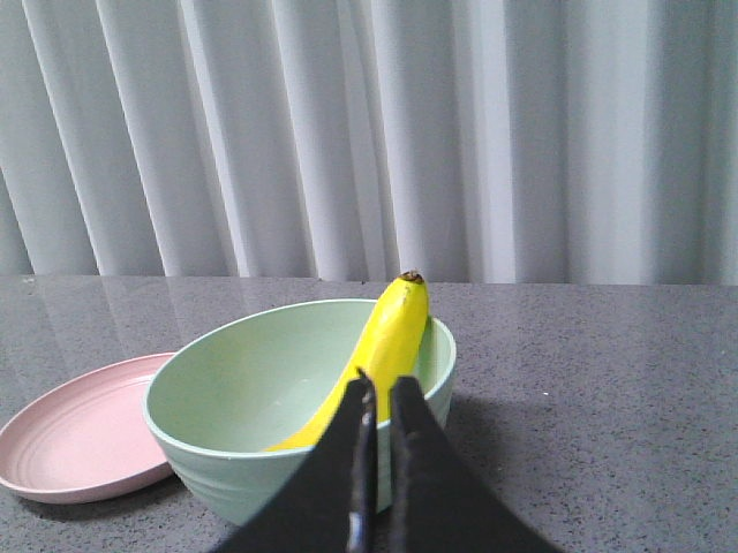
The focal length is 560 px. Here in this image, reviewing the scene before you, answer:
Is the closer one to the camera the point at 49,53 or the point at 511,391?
the point at 511,391

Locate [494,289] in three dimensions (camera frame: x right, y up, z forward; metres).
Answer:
(0.148, -0.031, 0.692)

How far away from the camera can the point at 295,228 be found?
82.0 cm

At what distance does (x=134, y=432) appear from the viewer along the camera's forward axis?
18.82 inches

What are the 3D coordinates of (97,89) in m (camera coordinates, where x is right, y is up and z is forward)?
(-0.407, 0.258, 0.839)

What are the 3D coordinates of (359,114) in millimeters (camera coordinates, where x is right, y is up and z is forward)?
(-18, 193, 728)

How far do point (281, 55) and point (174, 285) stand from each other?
38.9 centimetres

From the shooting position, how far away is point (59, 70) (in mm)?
837

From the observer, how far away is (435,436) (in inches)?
3.46

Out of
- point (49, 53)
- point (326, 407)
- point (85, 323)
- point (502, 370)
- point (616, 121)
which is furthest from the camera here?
point (49, 53)

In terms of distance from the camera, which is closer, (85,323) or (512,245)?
(512,245)

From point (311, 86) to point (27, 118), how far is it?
0.497m

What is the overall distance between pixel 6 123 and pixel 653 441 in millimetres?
997

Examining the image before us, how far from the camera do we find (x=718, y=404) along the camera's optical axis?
0.421m

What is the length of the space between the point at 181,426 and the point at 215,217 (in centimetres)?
55.0

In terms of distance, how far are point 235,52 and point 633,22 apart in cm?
47.7

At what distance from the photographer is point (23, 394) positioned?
0.588 meters

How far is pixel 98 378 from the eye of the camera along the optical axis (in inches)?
21.58

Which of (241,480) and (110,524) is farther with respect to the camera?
(110,524)

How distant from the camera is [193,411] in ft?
1.287

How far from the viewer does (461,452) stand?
40.7 cm

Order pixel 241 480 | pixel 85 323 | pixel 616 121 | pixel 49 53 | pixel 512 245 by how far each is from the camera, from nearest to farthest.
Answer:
pixel 241 480
pixel 616 121
pixel 512 245
pixel 85 323
pixel 49 53

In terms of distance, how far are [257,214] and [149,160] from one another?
0.614 ft
